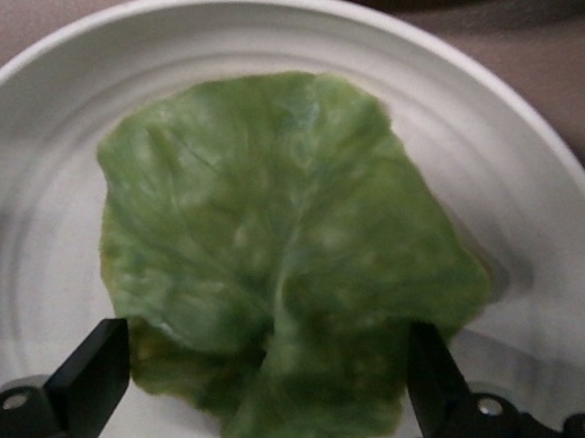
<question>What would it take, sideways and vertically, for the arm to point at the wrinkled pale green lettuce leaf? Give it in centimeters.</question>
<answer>0.5 right and 4.4 up</answer>
